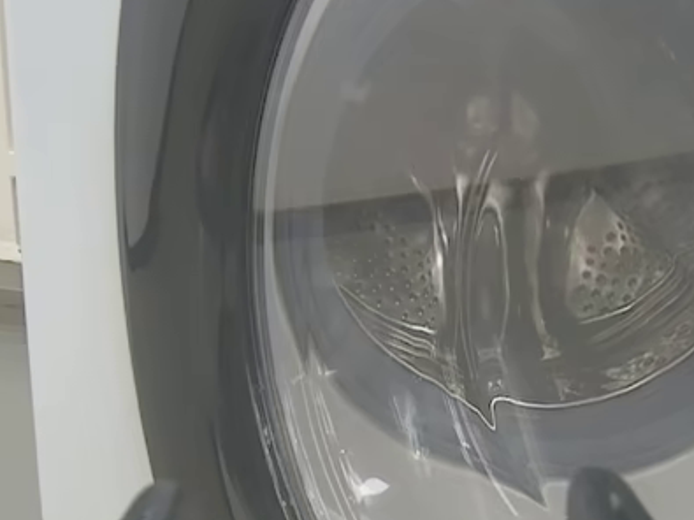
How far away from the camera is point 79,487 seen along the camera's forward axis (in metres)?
0.522

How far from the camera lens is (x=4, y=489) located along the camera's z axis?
0.935 meters

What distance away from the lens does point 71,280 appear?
1.552 ft

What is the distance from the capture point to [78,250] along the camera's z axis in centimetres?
46.6

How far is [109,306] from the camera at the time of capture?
476 mm

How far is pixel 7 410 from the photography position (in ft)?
3.526
